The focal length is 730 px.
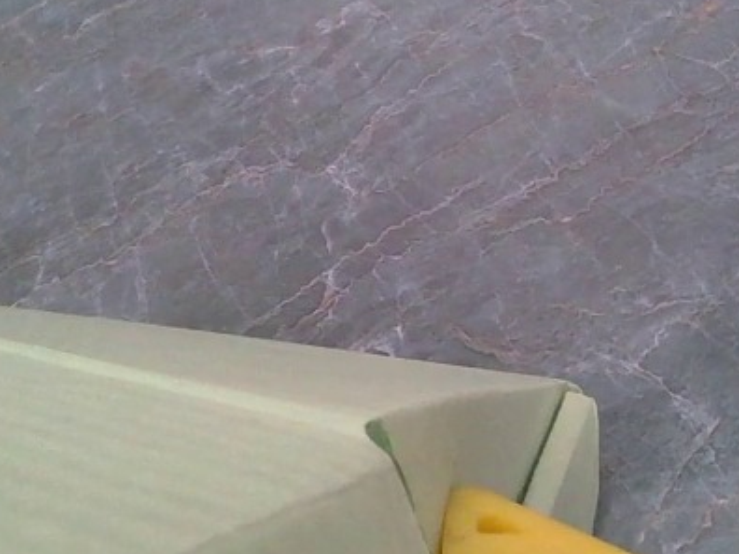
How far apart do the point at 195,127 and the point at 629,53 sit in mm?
168

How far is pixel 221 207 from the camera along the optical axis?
0.872ft

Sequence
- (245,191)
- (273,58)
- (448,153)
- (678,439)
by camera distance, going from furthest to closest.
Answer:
1. (273,58)
2. (245,191)
3. (448,153)
4. (678,439)

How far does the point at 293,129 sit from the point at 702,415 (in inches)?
6.86

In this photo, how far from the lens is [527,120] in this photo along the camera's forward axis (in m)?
0.241

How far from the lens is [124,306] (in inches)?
10.08

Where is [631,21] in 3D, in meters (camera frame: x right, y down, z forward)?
(0.093, -0.091, 0.249)

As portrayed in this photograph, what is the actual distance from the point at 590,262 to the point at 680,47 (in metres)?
0.090

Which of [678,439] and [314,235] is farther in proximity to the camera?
[314,235]

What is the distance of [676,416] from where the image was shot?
0.176 meters

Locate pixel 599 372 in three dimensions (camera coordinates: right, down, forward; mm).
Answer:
(61, 25, 189)

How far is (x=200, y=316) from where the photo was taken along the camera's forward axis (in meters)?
0.243

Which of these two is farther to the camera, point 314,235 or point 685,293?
point 314,235

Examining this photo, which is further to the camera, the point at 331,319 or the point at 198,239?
the point at 198,239

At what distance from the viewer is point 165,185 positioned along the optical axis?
0.923ft

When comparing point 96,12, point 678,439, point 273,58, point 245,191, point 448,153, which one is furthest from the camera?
point 96,12

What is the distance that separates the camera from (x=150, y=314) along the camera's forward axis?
25.1 cm

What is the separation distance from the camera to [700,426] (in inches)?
6.81

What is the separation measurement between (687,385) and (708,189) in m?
0.062

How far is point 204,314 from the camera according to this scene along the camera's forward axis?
0.798 feet

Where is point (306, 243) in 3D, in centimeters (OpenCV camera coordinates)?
(-2.0, -1.1, 24.4)

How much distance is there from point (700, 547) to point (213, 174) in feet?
0.663

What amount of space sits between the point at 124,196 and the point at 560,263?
16.9cm
